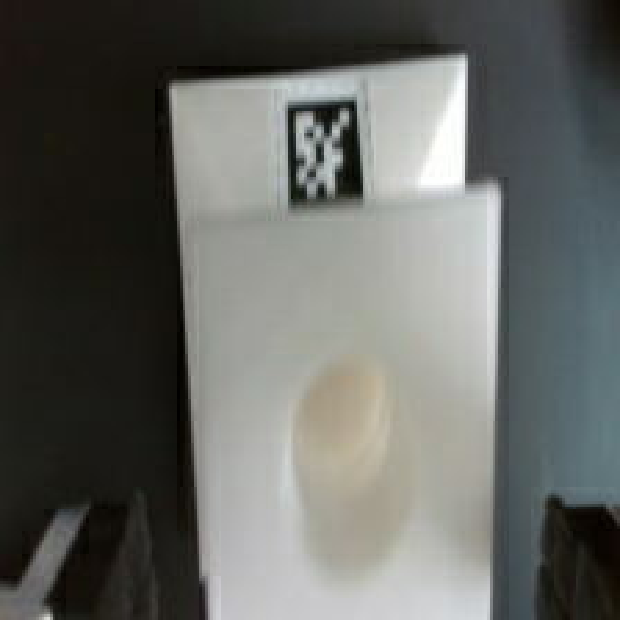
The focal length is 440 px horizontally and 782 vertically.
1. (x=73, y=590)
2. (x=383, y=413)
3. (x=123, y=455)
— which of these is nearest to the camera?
(x=73, y=590)

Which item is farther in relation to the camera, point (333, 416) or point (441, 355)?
point (333, 416)

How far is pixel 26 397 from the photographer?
0.476 ft

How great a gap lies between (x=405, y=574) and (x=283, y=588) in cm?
2.4

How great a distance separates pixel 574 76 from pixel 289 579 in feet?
0.418

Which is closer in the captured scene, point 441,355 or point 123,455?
point 441,355

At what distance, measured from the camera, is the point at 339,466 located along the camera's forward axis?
103 mm

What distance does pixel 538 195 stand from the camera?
0.146m

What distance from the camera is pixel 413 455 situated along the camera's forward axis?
0.280 ft

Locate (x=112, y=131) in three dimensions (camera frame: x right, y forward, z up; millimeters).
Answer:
(-63, 136, 30)

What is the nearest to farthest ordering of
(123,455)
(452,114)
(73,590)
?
1. (73,590)
2. (452,114)
3. (123,455)

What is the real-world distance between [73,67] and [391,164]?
0.320ft

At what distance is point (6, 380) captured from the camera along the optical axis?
0.473 ft

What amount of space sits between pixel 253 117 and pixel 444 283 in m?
0.066

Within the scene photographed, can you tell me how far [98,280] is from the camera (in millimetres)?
142

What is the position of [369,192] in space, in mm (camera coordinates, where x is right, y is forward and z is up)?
(16, 126, 18)

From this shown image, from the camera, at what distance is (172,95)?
12.3cm

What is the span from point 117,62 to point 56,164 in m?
0.027

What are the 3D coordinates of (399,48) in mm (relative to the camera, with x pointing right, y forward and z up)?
(27, 137, 45)

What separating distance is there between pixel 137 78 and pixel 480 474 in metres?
0.115

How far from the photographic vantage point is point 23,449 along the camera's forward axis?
14.7 centimetres

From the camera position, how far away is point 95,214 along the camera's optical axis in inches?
5.47

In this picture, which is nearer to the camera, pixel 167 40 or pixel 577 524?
pixel 577 524
